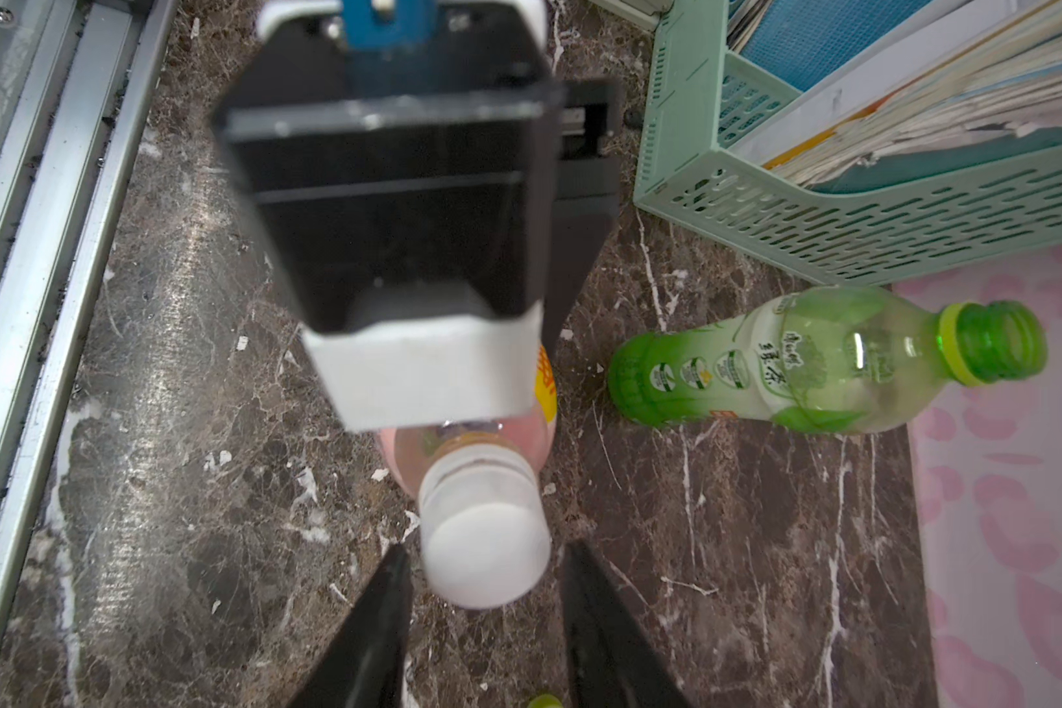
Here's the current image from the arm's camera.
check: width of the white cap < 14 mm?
No.
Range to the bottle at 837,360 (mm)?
190 mm.
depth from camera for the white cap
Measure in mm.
92 mm.
